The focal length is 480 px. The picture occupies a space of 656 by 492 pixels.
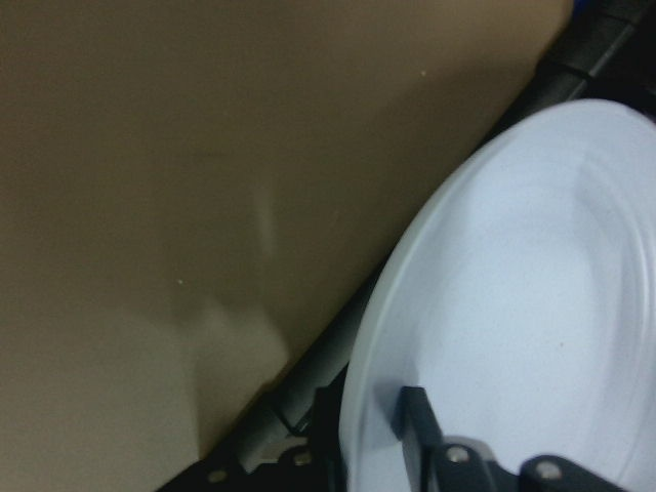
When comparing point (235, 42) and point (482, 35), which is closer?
point (235, 42)

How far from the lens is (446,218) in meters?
0.146

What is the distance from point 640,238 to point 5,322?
22.3 centimetres

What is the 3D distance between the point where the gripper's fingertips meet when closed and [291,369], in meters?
0.036

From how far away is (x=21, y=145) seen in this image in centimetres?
12.0

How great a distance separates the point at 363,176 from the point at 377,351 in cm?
6.0

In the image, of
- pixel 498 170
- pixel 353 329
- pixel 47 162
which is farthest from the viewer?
pixel 353 329

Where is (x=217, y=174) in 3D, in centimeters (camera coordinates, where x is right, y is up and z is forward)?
(-3.4, 2.2, 14.3)

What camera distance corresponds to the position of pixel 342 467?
0.397 ft

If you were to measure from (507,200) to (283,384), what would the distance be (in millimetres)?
104

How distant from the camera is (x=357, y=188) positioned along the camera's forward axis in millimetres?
163

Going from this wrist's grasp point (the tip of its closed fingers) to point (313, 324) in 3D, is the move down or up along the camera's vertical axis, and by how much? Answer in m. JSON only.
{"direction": "up", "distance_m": 0.029}

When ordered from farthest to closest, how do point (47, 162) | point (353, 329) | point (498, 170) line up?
point (353, 329) > point (498, 170) > point (47, 162)

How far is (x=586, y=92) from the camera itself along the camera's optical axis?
0.169 meters

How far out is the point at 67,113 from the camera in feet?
0.399

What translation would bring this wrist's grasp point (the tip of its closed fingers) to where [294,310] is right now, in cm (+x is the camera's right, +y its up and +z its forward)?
(-2.5, 3.5, 1.1)

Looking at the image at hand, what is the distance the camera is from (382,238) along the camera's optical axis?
0.175 meters

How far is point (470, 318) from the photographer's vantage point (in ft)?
0.543

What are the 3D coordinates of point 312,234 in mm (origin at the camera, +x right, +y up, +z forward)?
(-6, 5, 163)

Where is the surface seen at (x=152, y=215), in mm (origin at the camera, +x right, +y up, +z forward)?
(-52, 9, 139)

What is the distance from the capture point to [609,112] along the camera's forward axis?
15.0 centimetres

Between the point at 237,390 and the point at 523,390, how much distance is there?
0.366 feet

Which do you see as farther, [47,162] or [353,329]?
[353,329]

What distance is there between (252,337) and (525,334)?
0.337 feet

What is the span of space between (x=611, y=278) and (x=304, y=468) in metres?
0.150

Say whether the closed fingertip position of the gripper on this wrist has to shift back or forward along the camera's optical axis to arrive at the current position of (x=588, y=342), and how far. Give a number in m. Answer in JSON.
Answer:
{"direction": "forward", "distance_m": 0.041}
